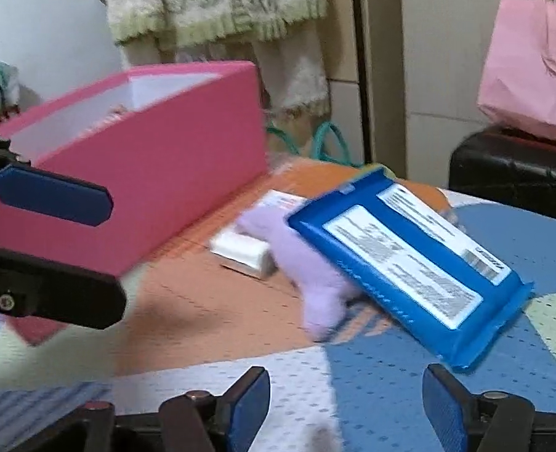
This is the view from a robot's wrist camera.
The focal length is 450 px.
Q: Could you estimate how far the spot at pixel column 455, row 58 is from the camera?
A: Looks like 93.3 centimeters.
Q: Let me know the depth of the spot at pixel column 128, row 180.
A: 32.2 centimeters.
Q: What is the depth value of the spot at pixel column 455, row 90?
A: I'd estimate 96.8 centimeters.
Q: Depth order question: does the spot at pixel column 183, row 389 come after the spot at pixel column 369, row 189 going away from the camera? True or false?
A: False.
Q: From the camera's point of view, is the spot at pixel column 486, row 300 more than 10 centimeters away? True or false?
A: True.
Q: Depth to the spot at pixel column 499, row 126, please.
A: I'd say 87.2 centimeters.
